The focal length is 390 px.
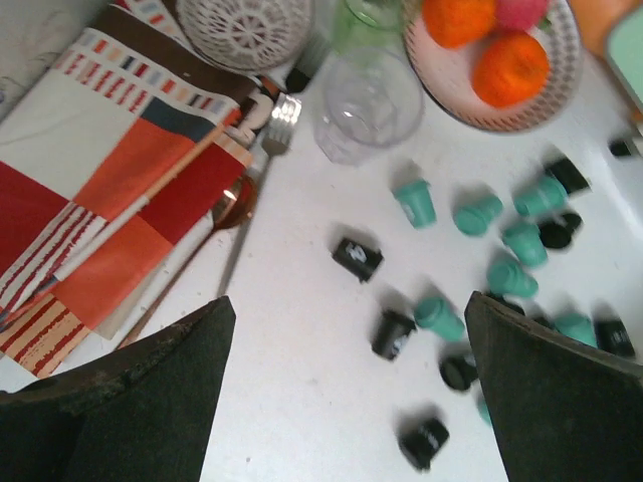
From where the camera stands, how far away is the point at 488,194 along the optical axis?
16.65 inches

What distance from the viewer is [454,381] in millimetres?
377

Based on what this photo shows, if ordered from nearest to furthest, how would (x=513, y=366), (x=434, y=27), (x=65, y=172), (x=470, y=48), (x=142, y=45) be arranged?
(x=513, y=366), (x=65, y=172), (x=142, y=45), (x=434, y=27), (x=470, y=48)

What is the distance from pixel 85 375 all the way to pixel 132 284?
0.276 metres

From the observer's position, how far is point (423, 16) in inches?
15.74

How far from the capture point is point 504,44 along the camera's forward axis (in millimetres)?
381

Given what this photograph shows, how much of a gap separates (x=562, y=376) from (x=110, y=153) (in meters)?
0.361

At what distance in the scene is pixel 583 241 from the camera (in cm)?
44.2

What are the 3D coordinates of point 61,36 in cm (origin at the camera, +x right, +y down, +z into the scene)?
(-23.2, -18.3, 34.6)

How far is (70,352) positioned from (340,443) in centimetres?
25.6

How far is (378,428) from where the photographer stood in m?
0.381

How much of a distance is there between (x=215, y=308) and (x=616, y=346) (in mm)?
447

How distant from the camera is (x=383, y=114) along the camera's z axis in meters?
0.387

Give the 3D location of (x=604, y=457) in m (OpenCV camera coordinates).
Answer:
(0.053, 0.040, 0.073)

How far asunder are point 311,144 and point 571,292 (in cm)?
32.8

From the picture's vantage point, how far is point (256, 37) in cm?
37.5

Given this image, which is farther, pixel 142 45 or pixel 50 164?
pixel 142 45

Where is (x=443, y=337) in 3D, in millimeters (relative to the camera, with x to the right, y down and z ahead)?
(120, 94, 388)

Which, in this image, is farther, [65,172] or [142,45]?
[142,45]

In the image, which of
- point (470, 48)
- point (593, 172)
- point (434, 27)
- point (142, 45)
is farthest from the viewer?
point (593, 172)

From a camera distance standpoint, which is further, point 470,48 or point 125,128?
point 470,48

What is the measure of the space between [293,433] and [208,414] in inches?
10.72

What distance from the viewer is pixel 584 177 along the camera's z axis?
1.368 feet
